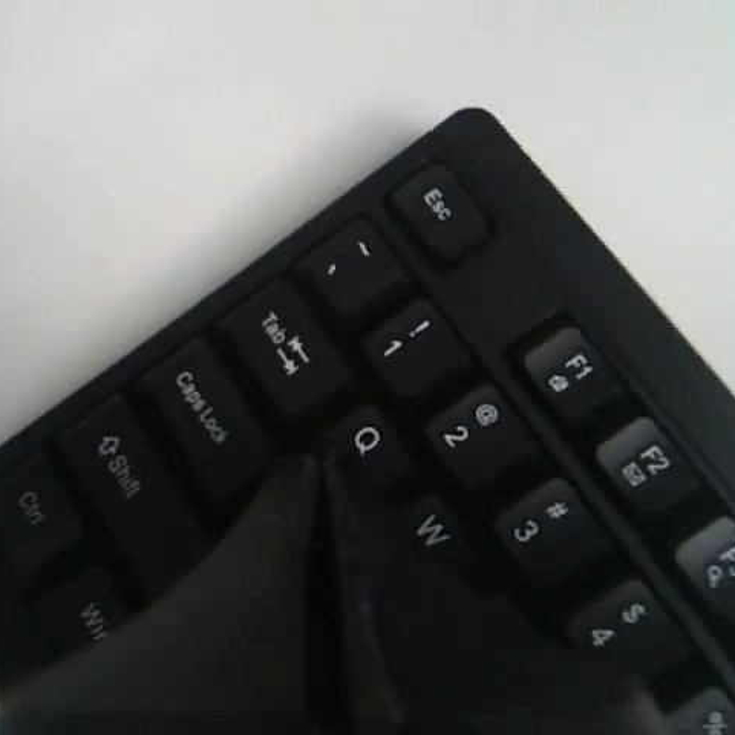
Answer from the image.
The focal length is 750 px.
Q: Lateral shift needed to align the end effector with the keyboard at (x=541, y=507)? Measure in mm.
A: Around 37 mm to the right.
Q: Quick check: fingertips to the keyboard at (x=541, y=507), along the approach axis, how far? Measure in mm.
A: Close to 7 mm.
